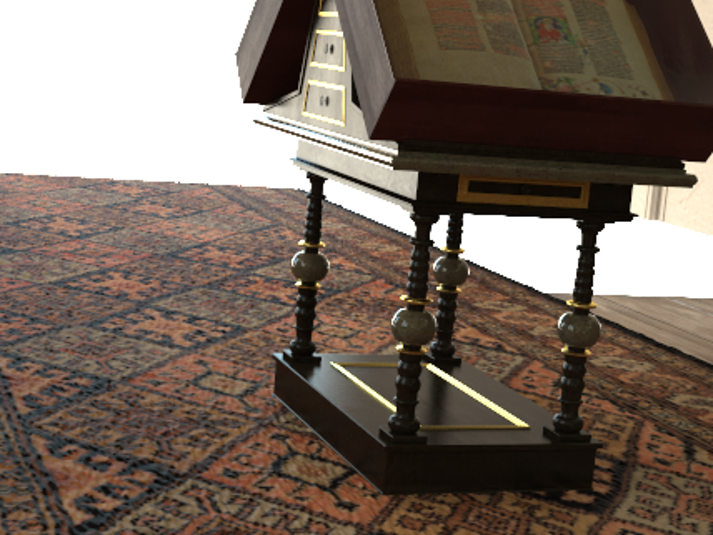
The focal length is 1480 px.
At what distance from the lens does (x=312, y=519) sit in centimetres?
468

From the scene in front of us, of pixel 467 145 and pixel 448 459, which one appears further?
pixel 448 459

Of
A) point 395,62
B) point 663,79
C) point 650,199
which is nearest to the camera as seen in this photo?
point 395,62

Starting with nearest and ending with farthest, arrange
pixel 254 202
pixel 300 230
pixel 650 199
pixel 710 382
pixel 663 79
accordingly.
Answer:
1. pixel 663 79
2. pixel 710 382
3. pixel 300 230
4. pixel 254 202
5. pixel 650 199

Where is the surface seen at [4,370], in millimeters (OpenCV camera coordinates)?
(-1470, 430, 6224)

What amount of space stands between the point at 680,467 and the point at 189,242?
523cm

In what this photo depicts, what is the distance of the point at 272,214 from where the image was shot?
12145 mm

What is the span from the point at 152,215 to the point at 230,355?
185 inches

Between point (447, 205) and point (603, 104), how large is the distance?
0.61 m

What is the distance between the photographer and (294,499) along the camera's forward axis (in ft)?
16.0

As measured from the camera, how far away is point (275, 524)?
15.2 ft

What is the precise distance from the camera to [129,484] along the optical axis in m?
4.88

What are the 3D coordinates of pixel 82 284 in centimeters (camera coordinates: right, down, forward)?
(-153, 9, 832)

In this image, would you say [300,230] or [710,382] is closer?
[710,382]

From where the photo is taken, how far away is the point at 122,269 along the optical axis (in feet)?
29.2

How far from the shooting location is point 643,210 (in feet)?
48.4

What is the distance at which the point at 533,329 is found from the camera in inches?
323

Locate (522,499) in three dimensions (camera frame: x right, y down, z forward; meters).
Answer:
(0.57, 0.80, 5.10)

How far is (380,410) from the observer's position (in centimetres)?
541

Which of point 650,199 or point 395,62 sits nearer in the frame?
point 395,62

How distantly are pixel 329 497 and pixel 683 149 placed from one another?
1.67 metres

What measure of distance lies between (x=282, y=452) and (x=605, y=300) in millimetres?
4579

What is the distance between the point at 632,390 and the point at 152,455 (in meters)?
2.63
